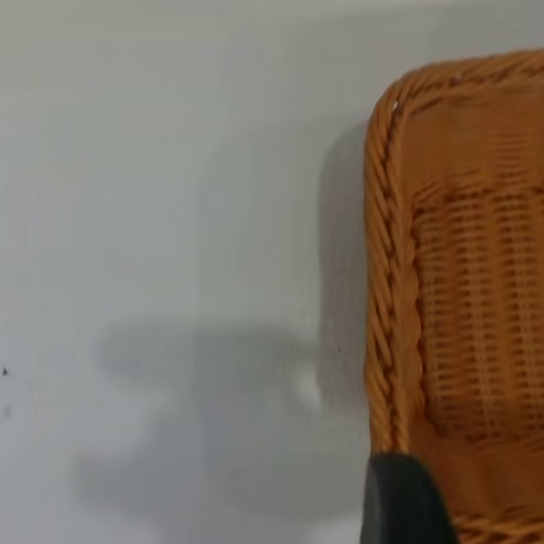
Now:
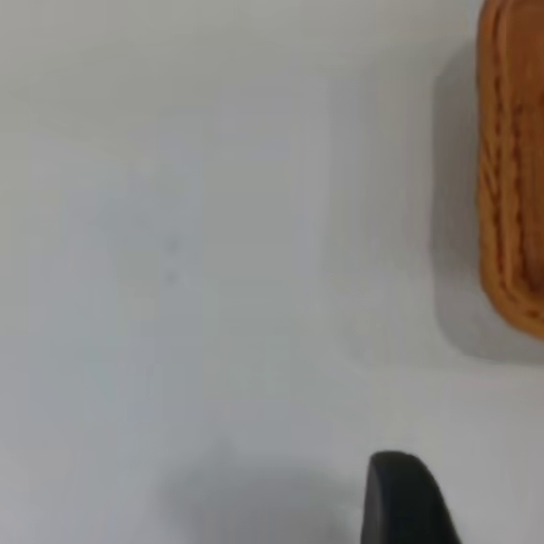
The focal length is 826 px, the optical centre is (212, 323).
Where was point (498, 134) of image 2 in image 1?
[393, 285]
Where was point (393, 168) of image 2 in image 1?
[273, 280]
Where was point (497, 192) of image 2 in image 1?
[393, 361]
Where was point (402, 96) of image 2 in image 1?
[282, 189]
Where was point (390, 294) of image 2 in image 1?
[273, 437]
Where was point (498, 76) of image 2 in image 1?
[393, 208]
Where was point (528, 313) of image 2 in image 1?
hidden
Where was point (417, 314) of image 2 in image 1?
[305, 461]
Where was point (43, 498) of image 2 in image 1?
out of view
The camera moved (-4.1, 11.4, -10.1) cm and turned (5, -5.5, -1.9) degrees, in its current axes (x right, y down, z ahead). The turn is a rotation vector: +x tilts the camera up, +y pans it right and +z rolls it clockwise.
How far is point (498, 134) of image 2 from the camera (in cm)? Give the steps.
Same point in image 1: (393, 285)
Lens distortion: small
Without the rotation = (393, 285) rotated by (-5, 5.5, 1.9) degrees = (478, 365)
Disparity in y = 365 - 134 = 231 px
Pixels from centre = 365 - 323 = 42 px
Depth = (focal length × move down - pixels from centre × move ahead) / disparity = (826 × 11.4 - 42 × (-10.1)) / 231 = (9416.4 - (-424.2)) / 231 = 9840.6 / 231 = 42.6 cm
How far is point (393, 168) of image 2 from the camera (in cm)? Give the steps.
Same point in image 1: (273, 280)
Lens distortion: small
Without the rotation = (273, 280) rotated by (-5, 5.5, 1.9) degrees = (354, 355)
Disparity in y = 355 - 168 = 187 px
Pixels from centre = 355 - 323 = 32 px
Depth = (focal length × move down - pixels from centre × move ahead) / disparity = (826 × 11.4 - 32 × (-10.1)) / 187 = (9416.4 - (-323.2)) / 187 = 9739.6 / 187 = 52.1 cm
